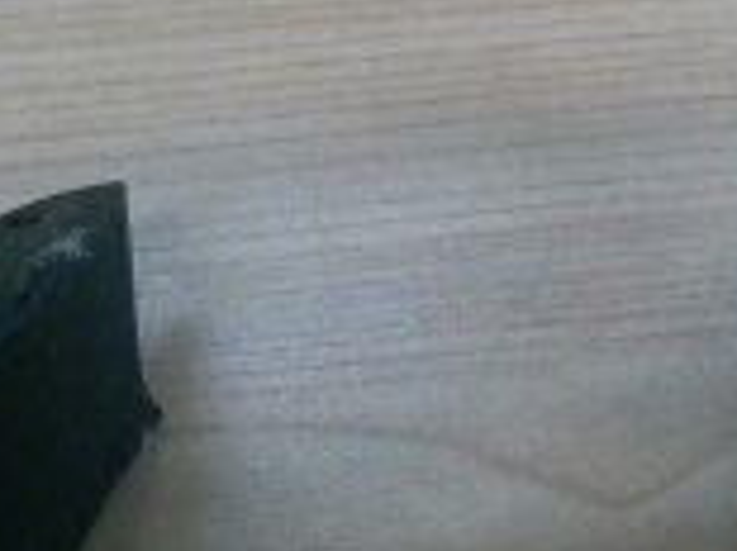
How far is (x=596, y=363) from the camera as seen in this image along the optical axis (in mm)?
107

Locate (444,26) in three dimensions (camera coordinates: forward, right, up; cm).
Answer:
(12.5, 0.9, 3.1)

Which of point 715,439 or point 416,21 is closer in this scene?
point 715,439

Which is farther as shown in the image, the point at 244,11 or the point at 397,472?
the point at 244,11

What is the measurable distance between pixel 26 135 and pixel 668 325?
76mm

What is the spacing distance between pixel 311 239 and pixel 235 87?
0.89 inches

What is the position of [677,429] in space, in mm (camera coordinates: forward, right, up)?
(104, 31, -16)

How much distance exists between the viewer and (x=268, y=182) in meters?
0.118

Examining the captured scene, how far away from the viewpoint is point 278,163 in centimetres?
11.9

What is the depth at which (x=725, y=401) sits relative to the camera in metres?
0.104

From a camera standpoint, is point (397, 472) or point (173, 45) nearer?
point (397, 472)

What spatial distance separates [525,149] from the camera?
4.63 inches

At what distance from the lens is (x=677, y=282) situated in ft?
0.360

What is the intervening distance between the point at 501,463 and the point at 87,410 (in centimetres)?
4.1

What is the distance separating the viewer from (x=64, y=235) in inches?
3.21

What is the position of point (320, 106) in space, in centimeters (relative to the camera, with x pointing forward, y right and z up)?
(12.2, -0.5, 2.0)

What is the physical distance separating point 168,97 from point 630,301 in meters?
0.059

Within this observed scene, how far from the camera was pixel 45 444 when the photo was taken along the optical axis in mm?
76

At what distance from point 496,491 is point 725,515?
22mm

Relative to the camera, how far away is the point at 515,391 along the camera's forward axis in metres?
0.106
